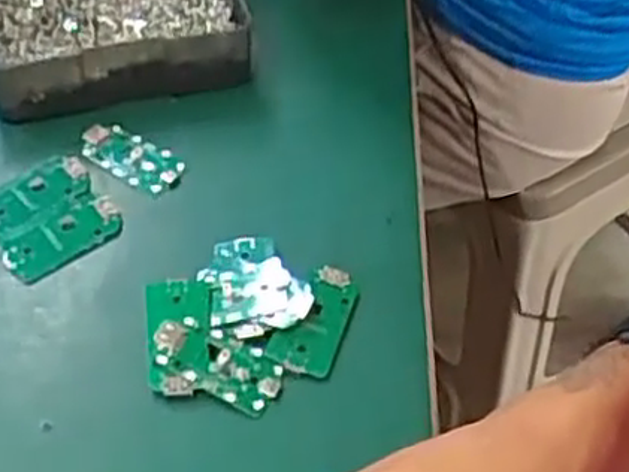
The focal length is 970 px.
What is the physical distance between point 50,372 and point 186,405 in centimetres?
7.1

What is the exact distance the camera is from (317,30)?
648 millimetres

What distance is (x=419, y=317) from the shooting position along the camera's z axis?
19.55 inches

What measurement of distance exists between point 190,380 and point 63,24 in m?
0.291

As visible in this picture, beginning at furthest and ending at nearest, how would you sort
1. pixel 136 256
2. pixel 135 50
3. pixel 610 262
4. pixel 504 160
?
pixel 610 262
pixel 504 160
pixel 135 50
pixel 136 256

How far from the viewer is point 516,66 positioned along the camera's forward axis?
81.4 cm

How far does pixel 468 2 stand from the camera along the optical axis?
77.4cm

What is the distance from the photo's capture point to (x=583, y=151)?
871 millimetres

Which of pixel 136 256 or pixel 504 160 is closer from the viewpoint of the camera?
pixel 136 256

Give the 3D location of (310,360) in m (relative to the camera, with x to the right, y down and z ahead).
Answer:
(-0.002, 0.062, 0.487)

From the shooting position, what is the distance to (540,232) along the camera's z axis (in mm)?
942

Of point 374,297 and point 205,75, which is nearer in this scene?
point 374,297

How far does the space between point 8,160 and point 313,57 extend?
203 mm

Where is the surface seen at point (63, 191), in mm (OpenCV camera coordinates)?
(-142, -25, 558)

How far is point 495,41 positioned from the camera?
2.598ft

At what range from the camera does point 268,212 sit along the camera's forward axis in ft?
1.807

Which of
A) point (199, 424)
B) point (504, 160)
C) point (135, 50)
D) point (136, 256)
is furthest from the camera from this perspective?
point (504, 160)

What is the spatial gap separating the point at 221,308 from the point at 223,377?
0.040 metres

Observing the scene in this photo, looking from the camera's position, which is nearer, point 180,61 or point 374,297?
point 374,297

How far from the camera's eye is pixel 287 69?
0.634 meters

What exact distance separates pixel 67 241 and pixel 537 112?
458 millimetres

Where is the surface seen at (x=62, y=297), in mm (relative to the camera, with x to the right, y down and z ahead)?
(-133, 32, 522)

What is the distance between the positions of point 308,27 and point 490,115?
0.778 ft
